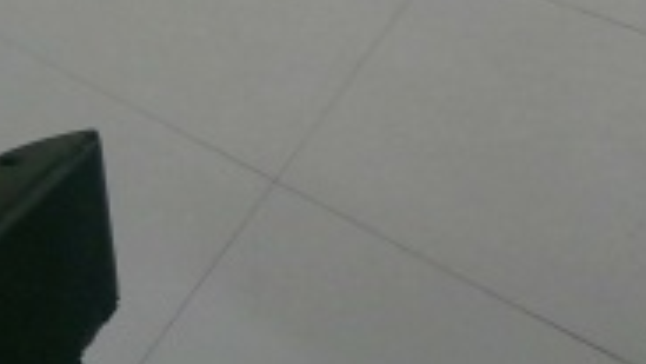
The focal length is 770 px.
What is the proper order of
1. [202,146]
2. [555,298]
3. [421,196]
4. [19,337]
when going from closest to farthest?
[19,337]
[555,298]
[421,196]
[202,146]

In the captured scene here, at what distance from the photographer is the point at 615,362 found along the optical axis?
0.580 feet

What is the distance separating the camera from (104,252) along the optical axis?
91mm

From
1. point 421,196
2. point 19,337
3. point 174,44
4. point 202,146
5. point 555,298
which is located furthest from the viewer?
point 174,44

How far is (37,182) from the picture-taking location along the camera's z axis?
3.12 inches

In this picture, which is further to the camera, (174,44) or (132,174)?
(174,44)

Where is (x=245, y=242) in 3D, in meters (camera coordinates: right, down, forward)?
(-0.020, 0.016, 0.211)

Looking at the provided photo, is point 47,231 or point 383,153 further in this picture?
point 383,153

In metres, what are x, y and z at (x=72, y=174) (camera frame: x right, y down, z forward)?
(-0.026, -0.001, 0.083)

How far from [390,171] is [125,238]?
2.98 inches

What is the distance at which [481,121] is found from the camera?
21.4 centimetres

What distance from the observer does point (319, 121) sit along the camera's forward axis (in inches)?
8.85

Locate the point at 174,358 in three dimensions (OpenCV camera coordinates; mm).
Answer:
(-37, 44, 200)

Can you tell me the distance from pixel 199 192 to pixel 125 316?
0.038 m

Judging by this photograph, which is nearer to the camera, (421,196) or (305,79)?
(421,196)

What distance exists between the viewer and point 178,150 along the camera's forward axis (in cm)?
23.0

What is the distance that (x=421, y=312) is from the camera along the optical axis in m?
0.192

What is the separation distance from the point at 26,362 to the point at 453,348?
0.127 m

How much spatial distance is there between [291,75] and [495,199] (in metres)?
0.074

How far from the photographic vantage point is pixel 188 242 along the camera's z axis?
0.705 feet

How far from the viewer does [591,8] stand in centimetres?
22.4

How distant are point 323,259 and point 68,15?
5.11 inches

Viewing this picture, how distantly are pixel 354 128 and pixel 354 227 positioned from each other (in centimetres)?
3.1
